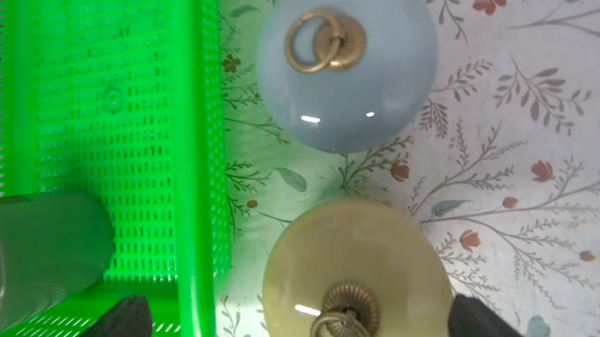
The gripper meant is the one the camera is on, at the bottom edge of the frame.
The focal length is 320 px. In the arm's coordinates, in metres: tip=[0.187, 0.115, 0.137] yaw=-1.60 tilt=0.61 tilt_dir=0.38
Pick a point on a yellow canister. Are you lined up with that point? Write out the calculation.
Yellow canister: at (356, 301)
Where the gripper would land if it went straight down: (325, 277)
Error right in the picture ≈ 0.013 m
Error up in the picture ≈ -0.006 m
Picture right, in the arm's axes = (cos(yaw), sin(yaw)) = (cos(-1.60), sin(-1.60)) = (-0.029, -1.000)
Picture up, in the arm's axes = (-sin(yaw), cos(yaw)) = (1.000, -0.029)
Move = error right · picture right + error up · picture up = 0.013 · (-0.029, -1.000) + (-0.006) · (1.000, -0.029) = (-0.006, -0.013) m
Goal = tip + move = (0.187, 0.115) + (-0.006, -0.013) = (0.181, 0.102) m
Distance to move = √((-0.006)² + (-0.013)²) = 0.014 m
Lined up (within 0.02 m)? 0.014 < 0.02, so yes
